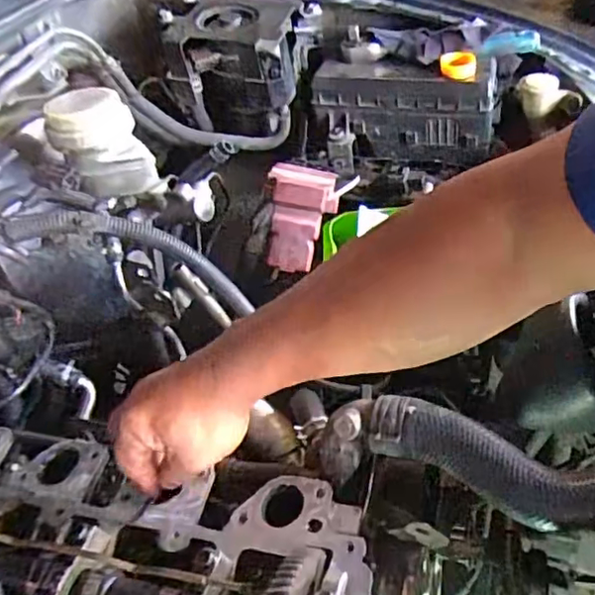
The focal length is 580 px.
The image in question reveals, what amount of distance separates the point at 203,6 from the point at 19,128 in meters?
0.27

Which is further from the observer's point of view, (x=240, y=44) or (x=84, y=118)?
(x=240, y=44)

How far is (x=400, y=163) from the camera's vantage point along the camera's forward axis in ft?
2.36

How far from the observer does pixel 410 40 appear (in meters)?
0.68

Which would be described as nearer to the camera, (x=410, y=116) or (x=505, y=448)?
(x=505, y=448)

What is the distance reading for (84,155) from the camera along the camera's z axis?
625 mm

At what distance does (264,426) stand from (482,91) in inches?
17.33

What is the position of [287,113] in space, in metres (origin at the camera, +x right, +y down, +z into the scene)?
(-0.009, -0.233, 0.732)

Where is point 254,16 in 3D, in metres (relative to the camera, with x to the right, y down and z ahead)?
(-0.051, -0.362, 0.746)

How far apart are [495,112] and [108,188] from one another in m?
0.45

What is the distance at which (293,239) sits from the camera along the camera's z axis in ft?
2.06

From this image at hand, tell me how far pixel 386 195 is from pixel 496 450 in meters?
0.41

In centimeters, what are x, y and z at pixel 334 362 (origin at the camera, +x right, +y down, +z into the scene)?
(2.6, 4.3, 38.7)

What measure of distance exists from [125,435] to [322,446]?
0.15 metres

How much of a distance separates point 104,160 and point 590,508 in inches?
21.68

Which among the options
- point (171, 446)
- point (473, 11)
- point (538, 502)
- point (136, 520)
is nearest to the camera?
point (538, 502)

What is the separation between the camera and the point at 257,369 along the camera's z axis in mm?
397

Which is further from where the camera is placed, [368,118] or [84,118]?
[368,118]

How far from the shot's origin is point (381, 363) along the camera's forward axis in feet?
1.26

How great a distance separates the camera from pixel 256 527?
442mm

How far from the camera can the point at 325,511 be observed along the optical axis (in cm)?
43.4

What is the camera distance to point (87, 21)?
774mm

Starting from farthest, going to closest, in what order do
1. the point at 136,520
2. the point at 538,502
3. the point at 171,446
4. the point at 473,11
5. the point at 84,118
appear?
the point at 473,11 → the point at 84,118 → the point at 136,520 → the point at 171,446 → the point at 538,502
